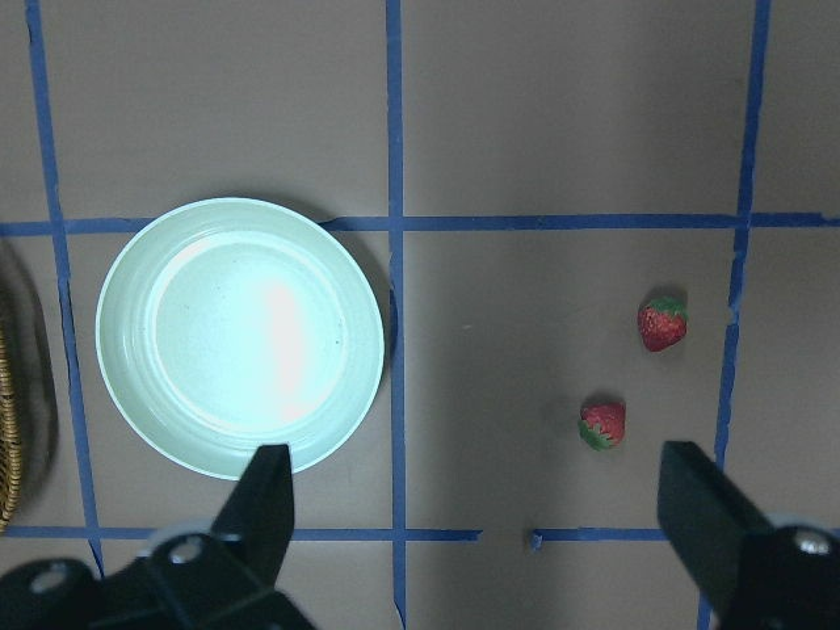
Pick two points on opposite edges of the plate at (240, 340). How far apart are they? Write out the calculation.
True size ~ 19.5 cm
Edge pixels: (97, 354), (380, 319)
Size in pixels = sqrt((380 - 97)**2 + (354 - 319)**2) = 285 px
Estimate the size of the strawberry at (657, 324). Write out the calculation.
True size ~ 3.1 cm
Edge pixels: (639, 331), (686, 315)
Size in pixels = sqrt((686 - 639)**2 + (331 - 315)**2) = 50 px
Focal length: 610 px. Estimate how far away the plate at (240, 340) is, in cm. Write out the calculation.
Distance = focal length * true size / size in pixels = 610 * 19.5 / 285 = 41.7 cm
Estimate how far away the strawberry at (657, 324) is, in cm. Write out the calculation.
Distance = focal length * true size / size in pixels = 610 * 3.1 / 50 = 37.8 cm
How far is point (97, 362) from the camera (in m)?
0.45
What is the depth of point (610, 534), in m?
0.47
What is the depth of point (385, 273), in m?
0.43
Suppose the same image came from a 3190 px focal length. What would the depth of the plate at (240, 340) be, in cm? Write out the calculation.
Distance = focal length * true size / size in pixels = 3190 * 19.5 / 285 = 218.3 cm
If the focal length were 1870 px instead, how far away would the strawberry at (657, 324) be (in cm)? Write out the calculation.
Distance = focal length * true size / size in pixels = 1870 * 3.1 / 50 = 115.9 cm
